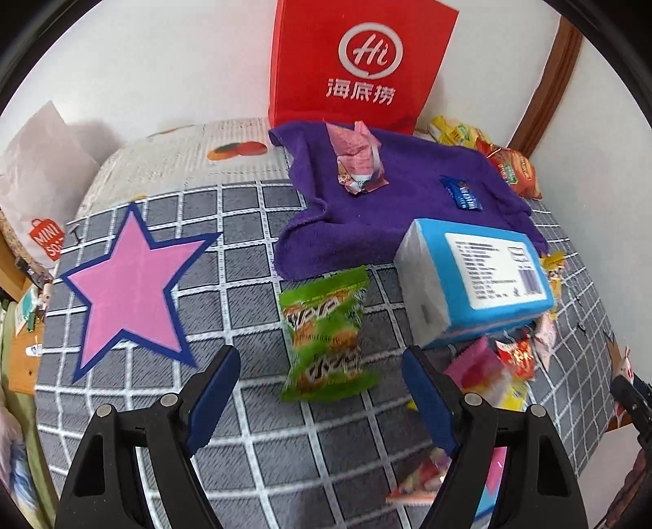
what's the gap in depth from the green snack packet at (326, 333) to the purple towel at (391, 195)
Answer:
13.9 centimetres
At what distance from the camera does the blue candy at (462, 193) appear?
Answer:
28.5 centimetres
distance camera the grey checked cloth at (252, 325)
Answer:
17.6 centimetres
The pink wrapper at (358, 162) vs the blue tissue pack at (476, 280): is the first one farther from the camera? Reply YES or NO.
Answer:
YES
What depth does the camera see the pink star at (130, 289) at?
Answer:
17.1 centimetres
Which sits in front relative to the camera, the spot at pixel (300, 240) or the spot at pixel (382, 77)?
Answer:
the spot at pixel (300, 240)
